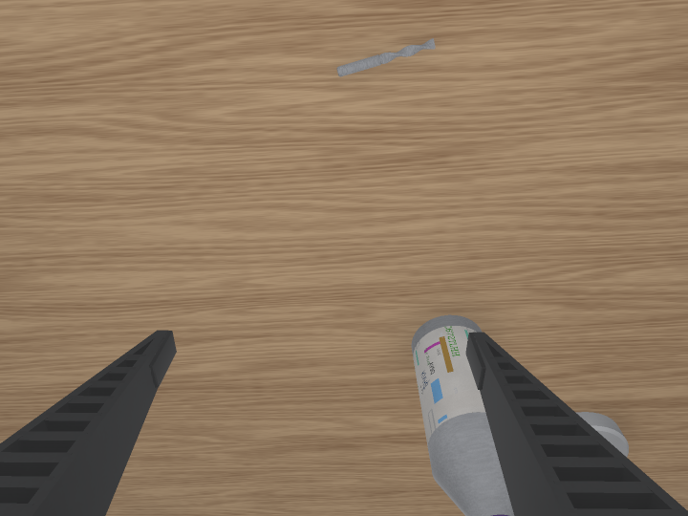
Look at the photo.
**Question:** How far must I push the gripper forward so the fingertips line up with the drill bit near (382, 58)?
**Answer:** 19.3 centimeters

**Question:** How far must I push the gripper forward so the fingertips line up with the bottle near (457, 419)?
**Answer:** 9.3 centimeters

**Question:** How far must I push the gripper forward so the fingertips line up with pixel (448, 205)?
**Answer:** 20.1 centimeters

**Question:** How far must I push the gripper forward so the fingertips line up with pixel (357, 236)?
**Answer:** 20.2 centimeters

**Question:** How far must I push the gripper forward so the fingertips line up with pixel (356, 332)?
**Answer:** 20.6 centimeters

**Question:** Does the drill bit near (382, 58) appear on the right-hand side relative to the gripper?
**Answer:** Yes

